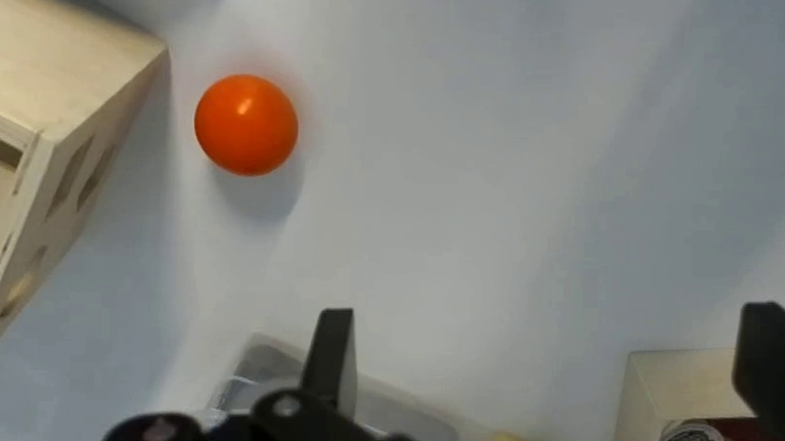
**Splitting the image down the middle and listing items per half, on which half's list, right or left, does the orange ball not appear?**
right

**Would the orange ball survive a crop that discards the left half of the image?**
no

